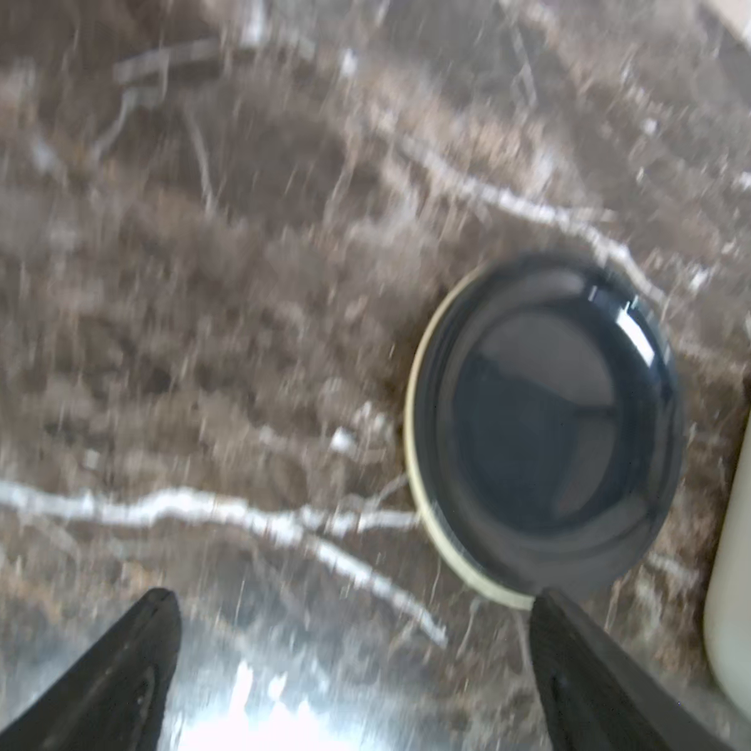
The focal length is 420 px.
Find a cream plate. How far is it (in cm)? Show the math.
Position in the image: (413, 402)
Edge pixels: (507, 260), (579, 596)
Size in pixels = √((579 − 507)² + (596 − 260)²) = 344 px
Real size ≈ 14.5 cm
Depth = focal length × real size ÷ size in pixels = 420 × 14.5 ÷ 344 = 17.7 cm
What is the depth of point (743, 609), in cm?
22.1
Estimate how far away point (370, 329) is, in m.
0.190
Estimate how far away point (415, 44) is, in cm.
20.9
